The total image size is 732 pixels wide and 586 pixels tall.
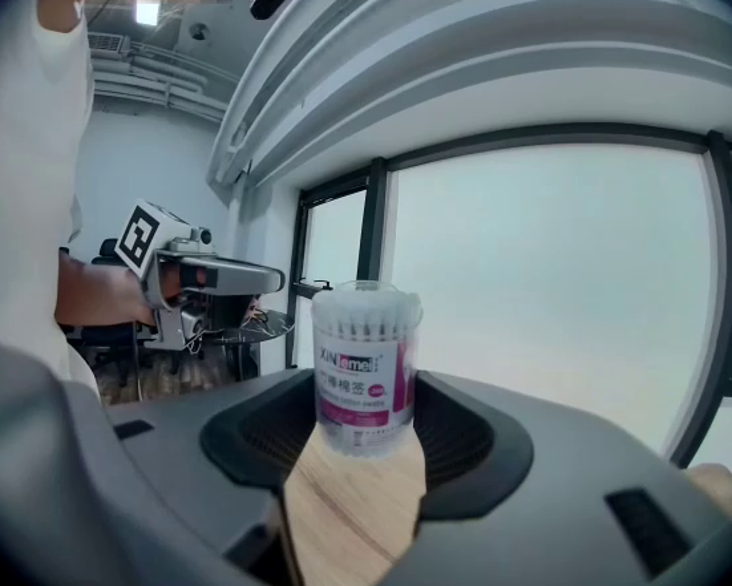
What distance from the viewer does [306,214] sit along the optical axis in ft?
5.580

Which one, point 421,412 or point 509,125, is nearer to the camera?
point 421,412

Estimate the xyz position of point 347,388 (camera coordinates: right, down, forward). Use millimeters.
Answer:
(-8, 40, 79)

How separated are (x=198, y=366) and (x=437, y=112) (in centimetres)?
269.2

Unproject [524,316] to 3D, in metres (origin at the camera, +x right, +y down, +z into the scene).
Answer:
(0.629, 0.106, 0.678)

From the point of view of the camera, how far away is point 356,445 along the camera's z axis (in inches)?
3.30

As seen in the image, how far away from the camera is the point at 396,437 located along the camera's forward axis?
0.287 ft

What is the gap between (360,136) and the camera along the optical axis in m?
0.824

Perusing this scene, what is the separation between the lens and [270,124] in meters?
0.926

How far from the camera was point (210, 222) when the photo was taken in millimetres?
1918

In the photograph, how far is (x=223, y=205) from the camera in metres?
1.982

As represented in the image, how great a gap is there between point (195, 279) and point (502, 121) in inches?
41.95

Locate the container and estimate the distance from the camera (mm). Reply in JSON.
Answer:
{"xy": [366, 368], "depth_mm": 76}

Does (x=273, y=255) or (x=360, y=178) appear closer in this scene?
(x=360, y=178)

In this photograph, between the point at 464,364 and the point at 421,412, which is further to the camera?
the point at 464,364

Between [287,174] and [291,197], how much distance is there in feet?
1.033

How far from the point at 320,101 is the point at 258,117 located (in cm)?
45.0

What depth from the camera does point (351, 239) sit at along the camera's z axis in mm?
1336
